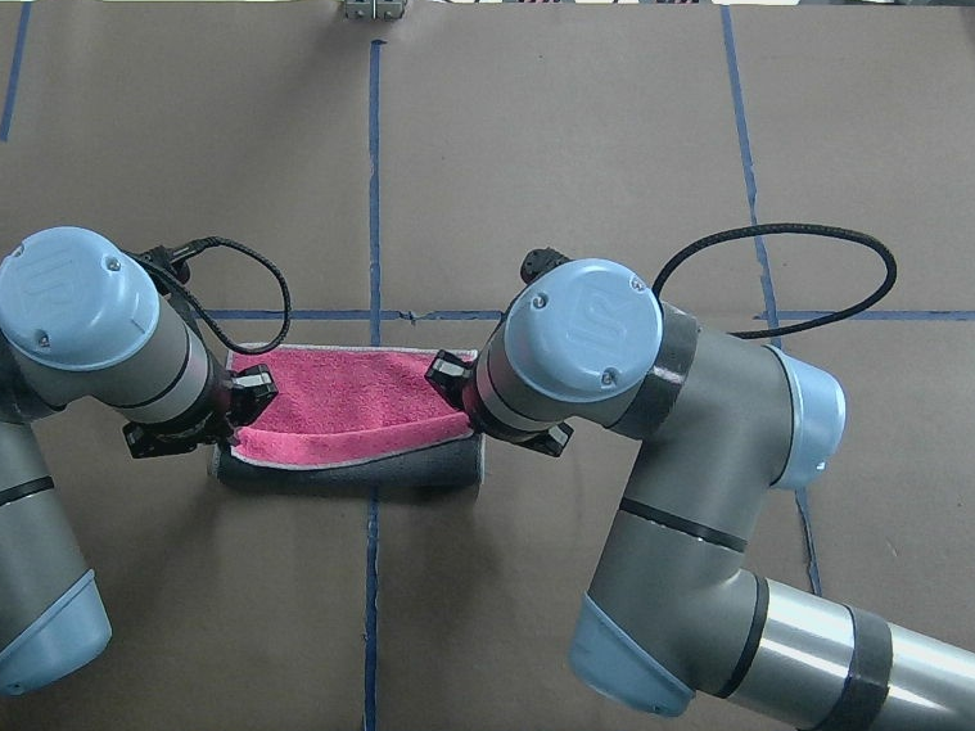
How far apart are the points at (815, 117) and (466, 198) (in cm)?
39.9
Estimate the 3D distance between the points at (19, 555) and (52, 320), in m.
0.134
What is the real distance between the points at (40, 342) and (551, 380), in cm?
27.2
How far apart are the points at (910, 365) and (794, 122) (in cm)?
29.7
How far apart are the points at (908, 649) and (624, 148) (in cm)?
64.2
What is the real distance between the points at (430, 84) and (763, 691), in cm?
74.1
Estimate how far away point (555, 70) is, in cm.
101.2
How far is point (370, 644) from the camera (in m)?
0.785
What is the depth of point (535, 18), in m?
1.032
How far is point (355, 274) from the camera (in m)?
0.912
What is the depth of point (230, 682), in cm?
76.8
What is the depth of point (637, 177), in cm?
95.7
